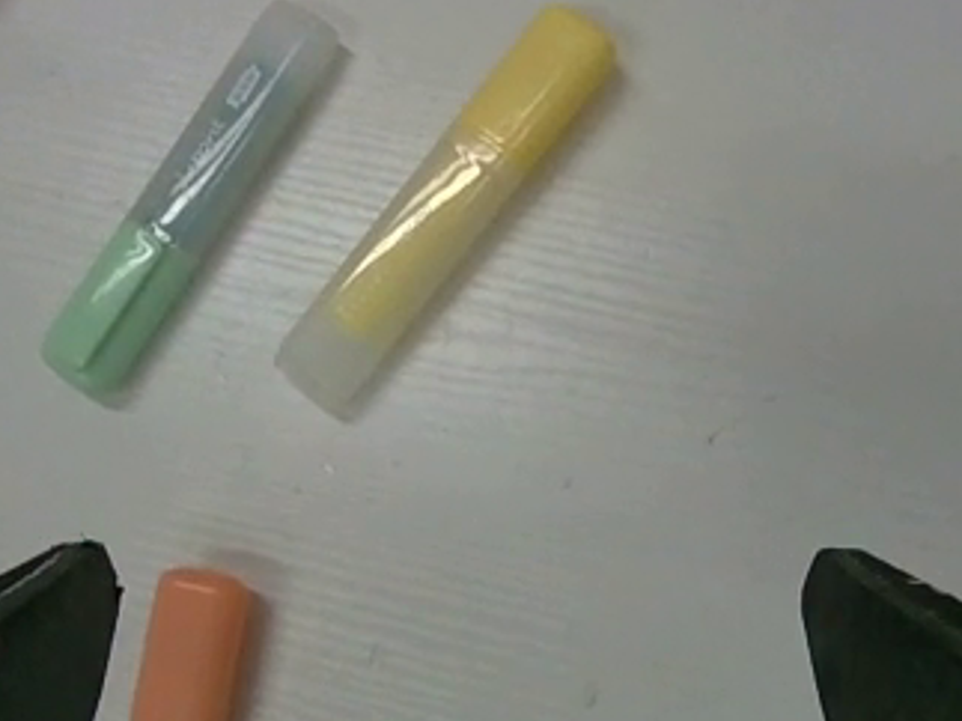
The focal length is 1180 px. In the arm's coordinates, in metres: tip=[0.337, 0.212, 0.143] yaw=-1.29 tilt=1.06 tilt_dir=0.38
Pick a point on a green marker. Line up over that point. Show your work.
Green marker: pixel (189, 201)
Where the gripper would land: (569, 607)
Offset right in the image: about -0.096 m
Offset up in the image: about 0.106 m
Image right, in the arm's axes = (cos(yaw), sin(yaw)) = (cos(-1.29), sin(-1.29)) = (0.277, -0.961)
Image up, in the arm's axes = (-sin(yaw), cos(yaw)) = (0.961, 0.277)
Move = offset right * image right + offset up * image up = -0.096 * (0.277, -0.961) + 0.106 * (0.961, 0.277) = (0.075, 0.122) m
New position = tip + move = (0.337, 0.212) + (0.075, 0.122) = (0.412, 0.334) m
Length of the move = sqrt(0.075^2 + 0.122^2) = 0.143 m
Lined up already (within 0.02 m)? 0.143 >= 0.02, so no
